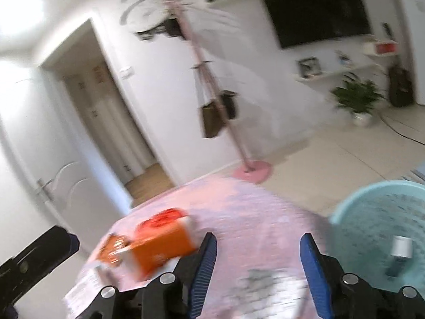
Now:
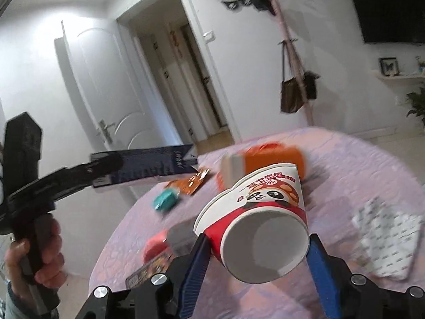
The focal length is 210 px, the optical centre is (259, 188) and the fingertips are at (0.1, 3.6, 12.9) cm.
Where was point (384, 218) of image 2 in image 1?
[263, 290]
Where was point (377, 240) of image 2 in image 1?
[255, 312]
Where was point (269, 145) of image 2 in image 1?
[164, 215]
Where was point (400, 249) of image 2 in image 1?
[279, 318]
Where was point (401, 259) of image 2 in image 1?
out of view
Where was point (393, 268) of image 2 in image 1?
out of view
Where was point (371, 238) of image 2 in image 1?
[248, 312]
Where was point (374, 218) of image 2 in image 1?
[251, 292]
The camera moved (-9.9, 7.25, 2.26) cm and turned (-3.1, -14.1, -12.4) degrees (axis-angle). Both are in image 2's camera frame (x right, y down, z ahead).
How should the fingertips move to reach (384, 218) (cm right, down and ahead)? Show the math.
In image 1: (263, 290)
Lens distortion: too large to triangulate
Depth by eye ≈ 19.3 cm
Right of the camera ≈ 13.2 cm
Down from the camera ≈ 3.2 cm
From the fingertips = (right, down, depth) - fingertips = (13.2, 3.2, 19.3) - (0.1, 3.6, 12.9) = (13.1, -0.4, 6.4) cm
Between the fingers? no
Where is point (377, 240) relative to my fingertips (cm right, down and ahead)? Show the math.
In image 1: (255, 312)
Lens distortion: too large to triangulate
Depth by eye ≈ 18.2 cm
Right of the camera ≈ 11.8 cm
Down from the camera ≈ 5.1 cm
From the fingertips = (right, down, depth) - fingertips = (11.8, 5.1, 18.2) - (0.1, 3.6, 12.9) = (11.7, 1.5, 5.3) cm
Between the fingers? no
